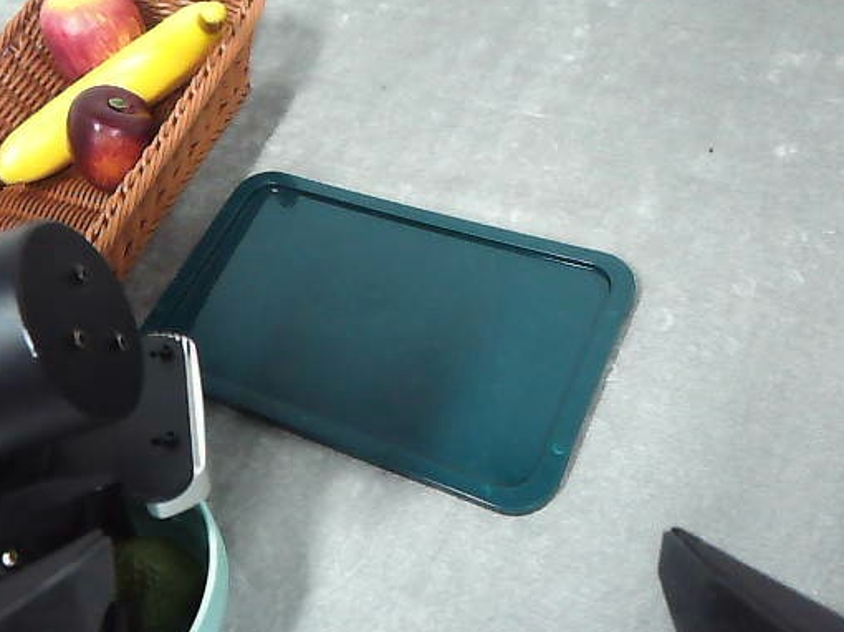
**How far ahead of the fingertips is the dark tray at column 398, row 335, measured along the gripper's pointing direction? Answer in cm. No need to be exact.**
~30 centimetres

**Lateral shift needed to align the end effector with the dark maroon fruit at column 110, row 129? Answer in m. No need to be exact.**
Left: 0.17 metres

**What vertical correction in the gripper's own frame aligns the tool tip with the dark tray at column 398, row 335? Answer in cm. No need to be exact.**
Down: 6 centimetres

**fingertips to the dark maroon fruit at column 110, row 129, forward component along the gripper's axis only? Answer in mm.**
~385 millimetres

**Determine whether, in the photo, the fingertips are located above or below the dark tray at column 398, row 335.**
Below

